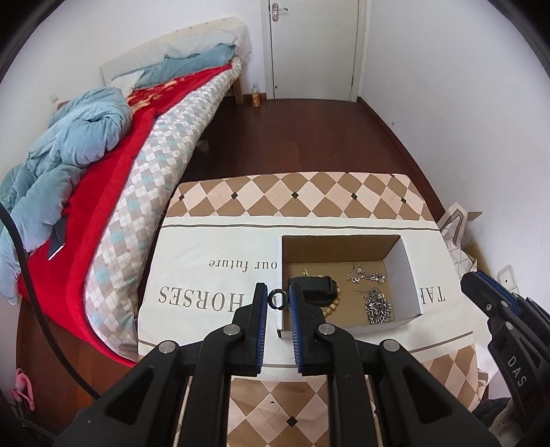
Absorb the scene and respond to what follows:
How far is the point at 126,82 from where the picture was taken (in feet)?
3.879

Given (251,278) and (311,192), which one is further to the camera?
(311,192)

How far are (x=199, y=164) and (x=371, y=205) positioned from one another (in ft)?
3.706

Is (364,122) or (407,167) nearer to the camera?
(407,167)

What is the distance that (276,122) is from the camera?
58.79 inches

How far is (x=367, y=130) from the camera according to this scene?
1.433 metres

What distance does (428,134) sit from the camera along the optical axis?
0.886 meters

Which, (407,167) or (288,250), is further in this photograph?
(407,167)

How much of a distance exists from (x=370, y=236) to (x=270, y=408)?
0.267m

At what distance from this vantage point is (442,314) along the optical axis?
0.252 meters

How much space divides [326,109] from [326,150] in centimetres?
74.6

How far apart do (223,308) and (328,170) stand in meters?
1.037

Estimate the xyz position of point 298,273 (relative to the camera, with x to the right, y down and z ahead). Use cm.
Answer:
(3.3, 6.1, 31.2)

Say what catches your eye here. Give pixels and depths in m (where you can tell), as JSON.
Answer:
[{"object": "open white cardboard box", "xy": [407, 272], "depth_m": 0.241}, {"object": "black watch", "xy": [317, 287], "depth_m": 0.249}, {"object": "bed", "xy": [102, 165], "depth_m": 0.456}, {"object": "closed door", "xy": [312, 47]}, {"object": "table cloth", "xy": [220, 275], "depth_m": 0.316}, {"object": "silver bracelet", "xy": [364, 275]}]

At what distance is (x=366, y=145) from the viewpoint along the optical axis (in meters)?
1.298

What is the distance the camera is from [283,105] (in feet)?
5.610

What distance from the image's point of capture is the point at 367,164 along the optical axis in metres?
1.172

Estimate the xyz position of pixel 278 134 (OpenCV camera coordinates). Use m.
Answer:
(0.013, -0.692, 1.374)
